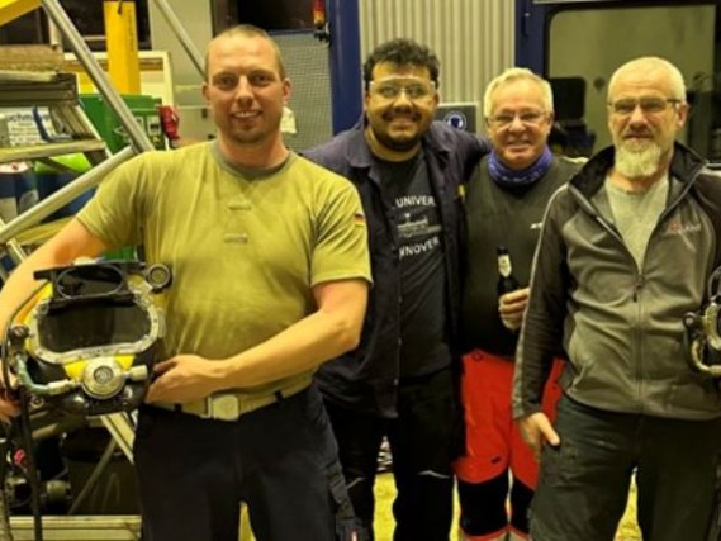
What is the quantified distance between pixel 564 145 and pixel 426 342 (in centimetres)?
199

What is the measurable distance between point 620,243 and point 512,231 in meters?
0.45

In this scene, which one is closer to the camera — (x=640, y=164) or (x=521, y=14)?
(x=640, y=164)

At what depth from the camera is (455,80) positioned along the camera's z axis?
366 cm

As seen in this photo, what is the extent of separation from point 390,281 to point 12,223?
1.04 meters

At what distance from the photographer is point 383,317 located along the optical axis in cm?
235

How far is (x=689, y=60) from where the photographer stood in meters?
4.02

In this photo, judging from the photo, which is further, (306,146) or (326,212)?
(306,146)

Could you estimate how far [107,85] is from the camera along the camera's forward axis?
281cm

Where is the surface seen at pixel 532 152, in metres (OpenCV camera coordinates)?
(0.47, -0.32, 2.36)

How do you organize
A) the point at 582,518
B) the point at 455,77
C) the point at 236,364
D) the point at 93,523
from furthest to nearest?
1. the point at 455,77
2. the point at 93,523
3. the point at 582,518
4. the point at 236,364

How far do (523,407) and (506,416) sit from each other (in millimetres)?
312

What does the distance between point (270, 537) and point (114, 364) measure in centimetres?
60

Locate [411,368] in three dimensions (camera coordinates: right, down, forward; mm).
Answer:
(141, 272, 2426)

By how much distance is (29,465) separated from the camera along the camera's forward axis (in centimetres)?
175

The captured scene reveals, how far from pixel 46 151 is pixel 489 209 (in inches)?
55.3

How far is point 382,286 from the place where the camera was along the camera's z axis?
92.4 inches

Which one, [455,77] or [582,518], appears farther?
[455,77]

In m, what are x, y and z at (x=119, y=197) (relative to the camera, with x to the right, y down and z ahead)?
(-0.52, -0.16, 1.90)

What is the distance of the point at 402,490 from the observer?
8.42 ft

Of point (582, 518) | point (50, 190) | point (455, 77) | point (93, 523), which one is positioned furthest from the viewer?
point (50, 190)

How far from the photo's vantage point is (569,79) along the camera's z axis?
13.2ft

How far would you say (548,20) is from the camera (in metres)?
3.80
